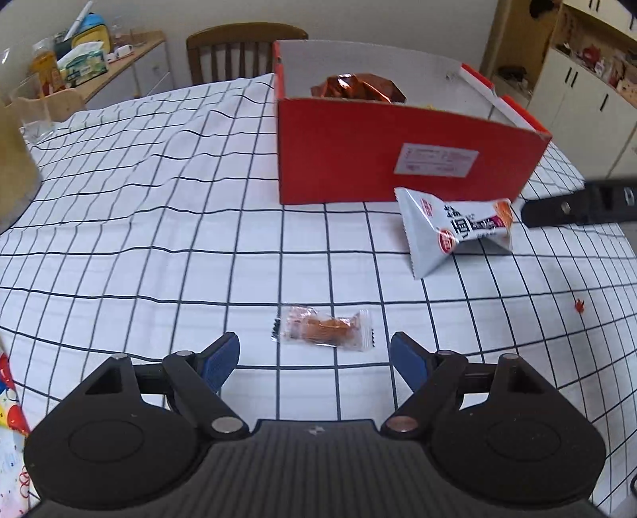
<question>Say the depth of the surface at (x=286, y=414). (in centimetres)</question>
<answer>Looks like 17.0 cm.</answer>
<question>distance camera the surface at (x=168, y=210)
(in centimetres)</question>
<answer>About 25.9 cm.</answer>
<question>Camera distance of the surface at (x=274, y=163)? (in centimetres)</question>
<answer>Depth: 30.7 cm.</answer>
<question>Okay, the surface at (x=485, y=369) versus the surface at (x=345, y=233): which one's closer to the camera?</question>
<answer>Closer: the surface at (x=485, y=369)</answer>
